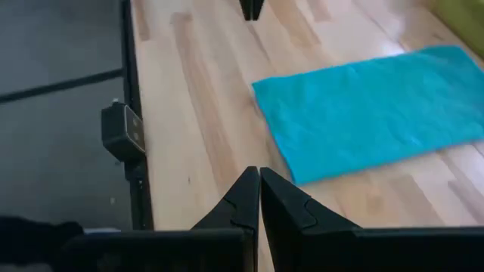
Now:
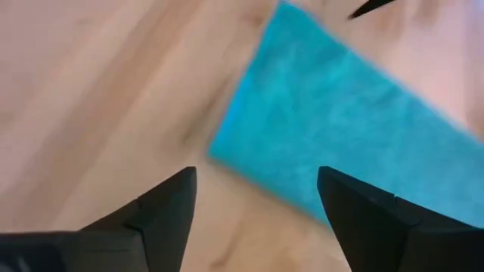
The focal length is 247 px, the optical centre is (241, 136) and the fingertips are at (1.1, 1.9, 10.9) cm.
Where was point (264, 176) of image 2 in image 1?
[328, 171]
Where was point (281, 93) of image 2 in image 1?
[297, 128]
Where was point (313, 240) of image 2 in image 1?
[375, 179]
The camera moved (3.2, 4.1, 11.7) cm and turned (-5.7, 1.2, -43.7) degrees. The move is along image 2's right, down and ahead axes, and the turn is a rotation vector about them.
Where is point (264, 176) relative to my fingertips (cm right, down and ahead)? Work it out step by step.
Match in image 1: (328, 171)
Lens distortion: small
Corrected for the turn = (328, 171) rotated by (5.7, -1.2, 43.7) degrees = (283, 195)
Parallax in x = 283 − 264 = 19 px
Pixels from centre = 283 − 241 = 42 px
Depth = (focal length × move right − pixels from centre × move ahead) / parallax = (247 × 3.2 − 42 × 11.7) / 19 = (790.4 − 491.4) / 19 = 299 / 19 = 15.7 cm
Right of the camera = (x − centre x) × depth / focal length = (264 − 241) × 15.7 / 247 = 1.5 cm
Down from the camera = (y − centre y) × depth / focal length = (176 − 136) × 15.7 / 247 = 2.5 cm
Offset = (right, down, depth) − fingertips = (1.5, 2.5, 15.7) − (1.1, 1.9, 10.9) = (0.4, 0.6, 4.8) cm
If I closed now, would that point be between the fingertips? no
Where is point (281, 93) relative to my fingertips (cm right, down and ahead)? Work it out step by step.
Match in image 1: (297, 128)
Lens distortion: small
Corrected for the turn = (297, 128) rotated by (5.7, -1.2, 43.7) degrees = (291, 145)
Parallax in y = 145 − 93 = 52 px
Pixels from centre = 145 − 136 = 9 px
Depth = (focal length × move down − pixels from centre × move ahead) / parallax = (247 × 4.1 − 9 × 11.7) / 52 = (1012.7 − 105.3) / 52 = 907.4 / 52 = 17.4 cm
Right of the camera = (x − centre x) × depth / focal length = (281 − 241) × 17.4 / 247 = 2.8 cm
Down from the camera = (y − centre y) × depth / focal length = (93 − 136) × 17.4 / 247 = -3.0 cm
Offset = (right, down, depth) − fingertips = (2.8, -3.0, 17.4) − (1.1, 1.9, 10.9) = (1.7, -4.9, 6.5) cm
If I closed now, would that point be between the fingertips? no
